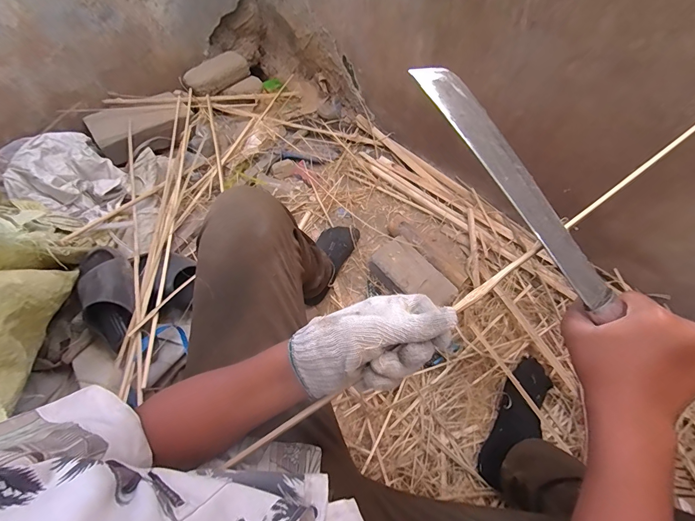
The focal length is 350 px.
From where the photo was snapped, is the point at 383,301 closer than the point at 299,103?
Yes

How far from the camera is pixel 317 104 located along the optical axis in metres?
1.191

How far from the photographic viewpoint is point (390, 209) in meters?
0.983

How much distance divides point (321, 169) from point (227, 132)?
12.60 inches

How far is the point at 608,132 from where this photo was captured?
0.609 m

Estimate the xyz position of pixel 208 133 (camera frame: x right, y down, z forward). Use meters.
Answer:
(-0.417, -0.383, 1.030)

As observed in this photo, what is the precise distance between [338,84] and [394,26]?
323 millimetres

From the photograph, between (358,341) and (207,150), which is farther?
(207,150)

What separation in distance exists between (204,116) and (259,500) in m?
1.056

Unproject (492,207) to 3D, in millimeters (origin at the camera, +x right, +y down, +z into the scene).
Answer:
(386, -141, 926)

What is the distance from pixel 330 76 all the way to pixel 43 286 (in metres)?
0.950

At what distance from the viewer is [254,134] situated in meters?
1.040

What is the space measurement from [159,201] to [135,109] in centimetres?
34.0

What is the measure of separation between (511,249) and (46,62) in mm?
1240

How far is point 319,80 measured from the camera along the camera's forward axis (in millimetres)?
1147

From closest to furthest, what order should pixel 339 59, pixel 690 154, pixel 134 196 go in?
pixel 690 154 < pixel 134 196 < pixel 339 59

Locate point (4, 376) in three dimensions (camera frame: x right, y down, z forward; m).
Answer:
(-0.486, 0.164, 0.485)

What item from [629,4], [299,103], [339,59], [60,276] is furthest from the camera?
[299,103]

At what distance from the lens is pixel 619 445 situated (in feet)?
0.870

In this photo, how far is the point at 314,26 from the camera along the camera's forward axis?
3.308 feet

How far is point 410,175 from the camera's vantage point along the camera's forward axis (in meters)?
1.012

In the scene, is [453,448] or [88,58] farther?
[88,58]

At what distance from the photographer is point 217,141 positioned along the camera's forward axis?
3.380ft
